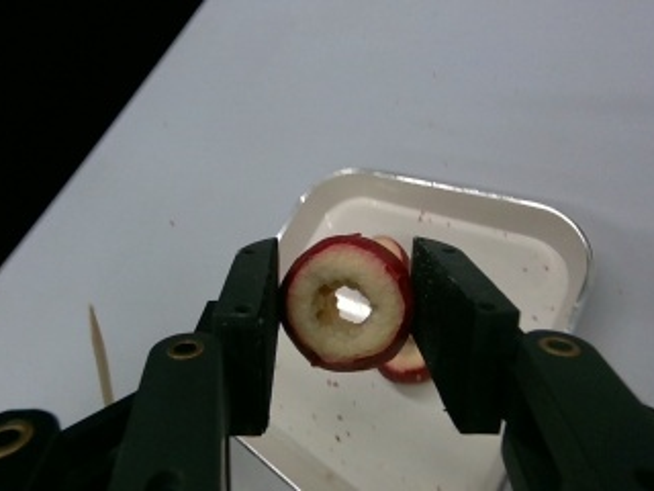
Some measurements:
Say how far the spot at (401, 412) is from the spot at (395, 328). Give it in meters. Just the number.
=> 0.125
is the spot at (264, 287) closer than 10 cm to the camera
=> yes
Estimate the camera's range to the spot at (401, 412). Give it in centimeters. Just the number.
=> 18.8
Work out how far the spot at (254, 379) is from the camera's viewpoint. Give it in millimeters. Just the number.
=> 71
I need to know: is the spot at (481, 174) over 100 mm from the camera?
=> yes
